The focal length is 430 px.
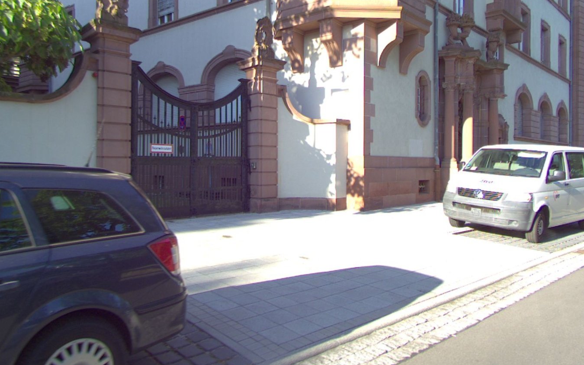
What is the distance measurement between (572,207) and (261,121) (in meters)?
7.34

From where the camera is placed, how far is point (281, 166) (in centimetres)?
1208

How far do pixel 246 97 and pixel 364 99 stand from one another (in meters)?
3.35

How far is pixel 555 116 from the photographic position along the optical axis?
88.8ft

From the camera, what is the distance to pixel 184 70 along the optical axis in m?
16.3

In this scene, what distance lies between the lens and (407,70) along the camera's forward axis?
45.1 feet

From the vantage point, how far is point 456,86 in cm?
1575

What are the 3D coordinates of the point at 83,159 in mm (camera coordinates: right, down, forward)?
(-4183, -429, 8253)

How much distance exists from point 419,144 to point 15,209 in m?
13.6

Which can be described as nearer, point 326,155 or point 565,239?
point 565,239

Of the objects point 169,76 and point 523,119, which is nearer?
point 169,76

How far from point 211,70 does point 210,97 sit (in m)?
0.95

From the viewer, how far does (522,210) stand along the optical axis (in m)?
8.80

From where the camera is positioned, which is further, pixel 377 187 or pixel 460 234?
pixel 377 187

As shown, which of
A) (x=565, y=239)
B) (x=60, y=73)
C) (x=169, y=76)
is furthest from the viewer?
(x=169, y=76)

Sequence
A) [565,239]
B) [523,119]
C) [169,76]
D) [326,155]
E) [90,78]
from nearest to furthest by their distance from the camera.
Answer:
[90,78], [565,239], [326,155], [169,76], [523,119]

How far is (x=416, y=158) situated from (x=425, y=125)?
1.22 metres

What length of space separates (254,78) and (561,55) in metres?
24.8

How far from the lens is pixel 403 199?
45.3 feet

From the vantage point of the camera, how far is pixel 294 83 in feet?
44.1

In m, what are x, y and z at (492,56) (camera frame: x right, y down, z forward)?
(8.01, -4.93, 17.91)

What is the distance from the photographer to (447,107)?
15.8 metres

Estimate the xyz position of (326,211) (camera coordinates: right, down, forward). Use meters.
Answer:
(0.94, 0.78, 12.22)
